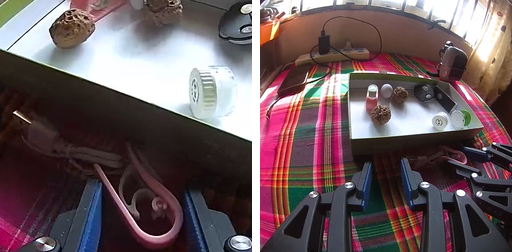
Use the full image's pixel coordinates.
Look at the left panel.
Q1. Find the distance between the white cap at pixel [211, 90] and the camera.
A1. About 13.3 cm.

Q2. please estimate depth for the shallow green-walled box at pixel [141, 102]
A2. About 11.8 cm.

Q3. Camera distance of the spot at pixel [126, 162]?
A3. About 13.7 cm.

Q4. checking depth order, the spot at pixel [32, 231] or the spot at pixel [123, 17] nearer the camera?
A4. The spot at pixel [32, 231].

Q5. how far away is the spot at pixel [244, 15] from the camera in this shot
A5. About 18.4 cm.

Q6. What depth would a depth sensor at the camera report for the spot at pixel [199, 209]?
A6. About 9.4 cm.

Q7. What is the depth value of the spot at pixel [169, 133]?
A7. About 12.6 cm.

